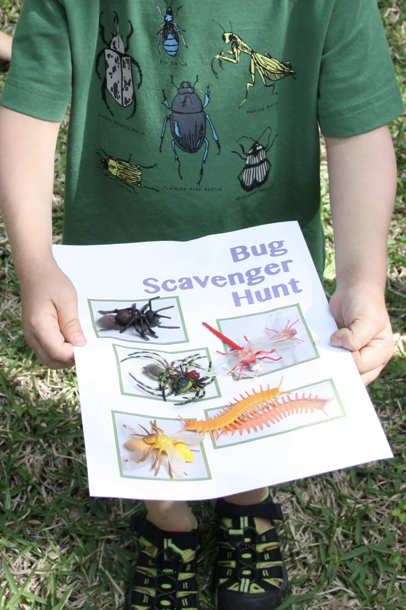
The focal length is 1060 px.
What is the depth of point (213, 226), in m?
1.005
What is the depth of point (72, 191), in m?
1.015
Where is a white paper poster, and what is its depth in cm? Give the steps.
Position in the image: (212, 368)
Endpoints: (57, 258), (390, 451)
Span in the image = √((390 - 57)² + (451 - 258)²) = 385 px
Actual span ≈ 31.0 cm
Depth = focal length × actual span / span in the image = 1060 × 31.0 / 385 = 85.4 cm
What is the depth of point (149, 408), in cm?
83.6
